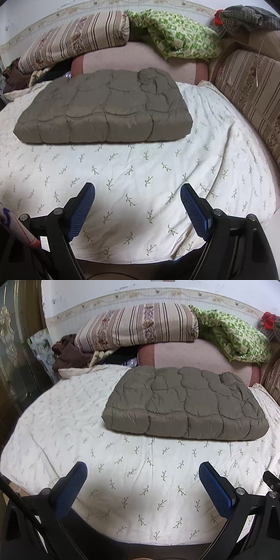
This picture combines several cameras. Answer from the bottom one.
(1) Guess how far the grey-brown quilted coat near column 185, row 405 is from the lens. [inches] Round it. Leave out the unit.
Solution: 13
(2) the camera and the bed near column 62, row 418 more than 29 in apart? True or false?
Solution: False
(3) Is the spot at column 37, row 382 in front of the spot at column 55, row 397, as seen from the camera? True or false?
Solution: False
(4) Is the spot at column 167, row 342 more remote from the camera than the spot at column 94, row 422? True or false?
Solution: True
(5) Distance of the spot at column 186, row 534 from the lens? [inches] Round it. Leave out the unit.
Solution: 7
